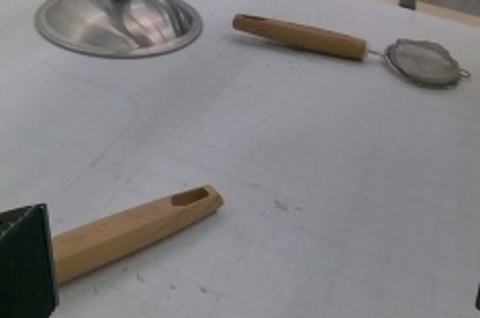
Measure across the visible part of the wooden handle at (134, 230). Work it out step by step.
Real size ≈ 1.9 cm
Edge pixels: (126, 211), (142, 246)
Size in the image = sqrt((142 - 126)^2 + (246 - 211)^2) = 38 px
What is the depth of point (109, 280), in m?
0.209
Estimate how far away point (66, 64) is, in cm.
34.2
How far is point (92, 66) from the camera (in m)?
0.345
